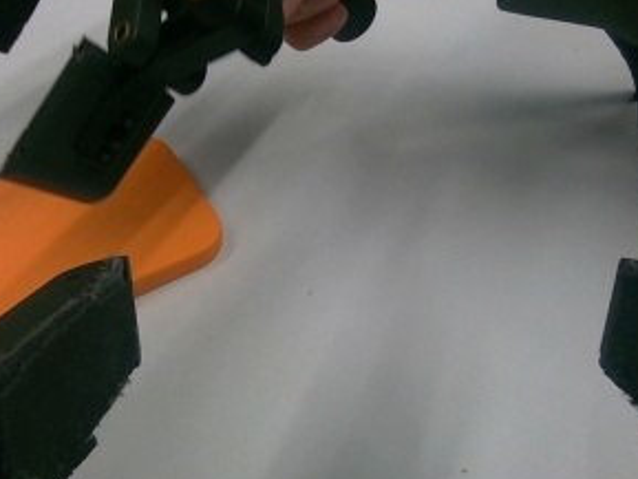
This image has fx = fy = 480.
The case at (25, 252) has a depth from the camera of 17.5 centimeters.
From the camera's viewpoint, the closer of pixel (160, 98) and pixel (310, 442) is pixel (160, 98).
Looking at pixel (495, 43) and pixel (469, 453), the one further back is pixel (495, 43).
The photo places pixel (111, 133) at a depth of 11.5 centimeters.
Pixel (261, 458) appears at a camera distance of 14.9 centimeters.
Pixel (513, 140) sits 26.3 centimeters from the camera.
